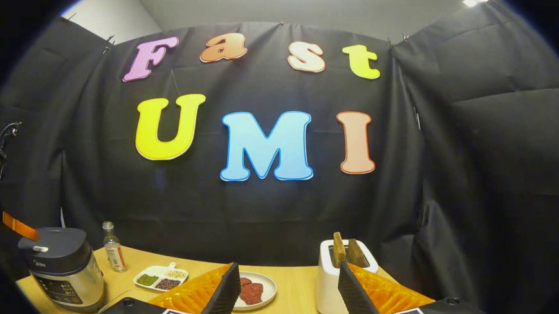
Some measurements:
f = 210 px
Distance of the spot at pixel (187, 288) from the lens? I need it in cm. 8.7 cm
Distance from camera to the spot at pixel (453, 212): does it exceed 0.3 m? yes
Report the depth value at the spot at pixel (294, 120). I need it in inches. 31.7 in
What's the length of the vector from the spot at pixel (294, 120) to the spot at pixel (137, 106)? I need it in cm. 69.4 cm
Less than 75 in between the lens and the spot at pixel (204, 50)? yes
